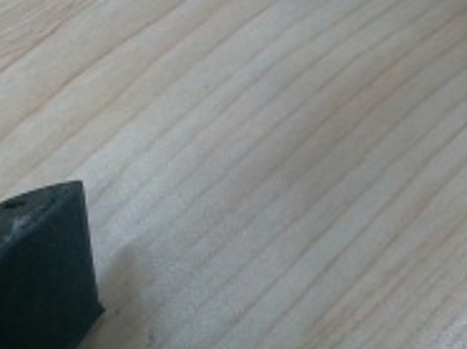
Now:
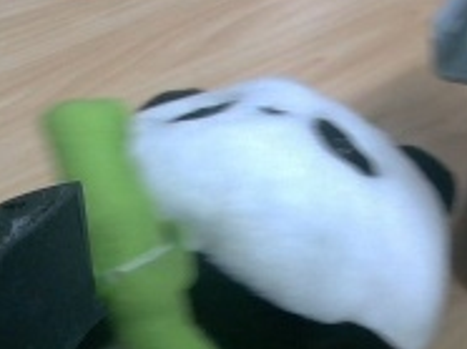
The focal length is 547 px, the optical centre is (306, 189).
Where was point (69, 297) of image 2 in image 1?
on the gripper
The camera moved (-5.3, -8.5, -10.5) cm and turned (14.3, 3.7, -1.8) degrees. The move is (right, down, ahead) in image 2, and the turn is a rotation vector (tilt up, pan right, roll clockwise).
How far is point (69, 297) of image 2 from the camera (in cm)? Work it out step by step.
Match in image 1: it moves with the camera, so can't triangulate
Estimated depth ≈ 7.9 cm
